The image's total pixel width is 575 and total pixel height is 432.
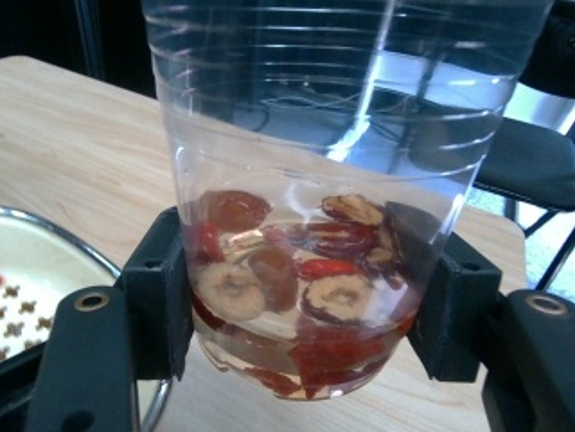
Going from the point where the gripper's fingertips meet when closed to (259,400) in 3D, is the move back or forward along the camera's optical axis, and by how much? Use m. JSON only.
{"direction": "forward", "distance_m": 0.131}

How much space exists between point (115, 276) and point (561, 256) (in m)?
1.058

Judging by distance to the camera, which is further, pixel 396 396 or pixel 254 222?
pixel 396 396

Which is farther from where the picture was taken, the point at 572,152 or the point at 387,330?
the point at 572,152

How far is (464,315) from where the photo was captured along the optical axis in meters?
0.077

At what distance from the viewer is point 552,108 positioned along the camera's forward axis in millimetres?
1518

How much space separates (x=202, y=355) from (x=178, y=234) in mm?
205

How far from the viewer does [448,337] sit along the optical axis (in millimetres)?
78

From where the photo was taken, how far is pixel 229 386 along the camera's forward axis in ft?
0.811

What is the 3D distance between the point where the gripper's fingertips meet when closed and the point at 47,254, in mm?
109

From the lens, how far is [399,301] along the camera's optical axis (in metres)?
0.077

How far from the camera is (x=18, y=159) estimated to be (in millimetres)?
403

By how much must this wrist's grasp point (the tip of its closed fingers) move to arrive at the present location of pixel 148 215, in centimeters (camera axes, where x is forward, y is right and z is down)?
(25.0, -13.2, -0.7)

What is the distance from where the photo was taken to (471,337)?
79 millimetres

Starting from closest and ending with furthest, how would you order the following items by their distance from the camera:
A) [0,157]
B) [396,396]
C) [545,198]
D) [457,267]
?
[457,267], [396,396], [0,157], [545,198]

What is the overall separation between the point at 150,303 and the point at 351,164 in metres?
0.042

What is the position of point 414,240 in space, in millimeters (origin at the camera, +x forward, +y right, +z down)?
(71, 22, 4)

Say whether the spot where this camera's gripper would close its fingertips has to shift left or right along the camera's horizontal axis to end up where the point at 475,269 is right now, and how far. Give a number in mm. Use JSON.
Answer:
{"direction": "right", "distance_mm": 37}

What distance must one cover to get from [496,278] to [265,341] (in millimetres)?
45

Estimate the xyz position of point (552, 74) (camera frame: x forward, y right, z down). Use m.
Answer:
(0.761, 0.486, -0.260)

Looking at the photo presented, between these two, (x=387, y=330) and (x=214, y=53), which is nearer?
(x=214, y=53)

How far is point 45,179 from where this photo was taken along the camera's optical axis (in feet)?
1.255

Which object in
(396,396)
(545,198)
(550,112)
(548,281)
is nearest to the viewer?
(396,396)

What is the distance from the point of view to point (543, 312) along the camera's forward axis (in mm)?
67

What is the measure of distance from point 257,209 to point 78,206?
1.152 feet

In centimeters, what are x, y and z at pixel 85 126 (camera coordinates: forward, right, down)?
(47.5, -25.7, -11.3)

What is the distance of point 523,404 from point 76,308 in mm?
74
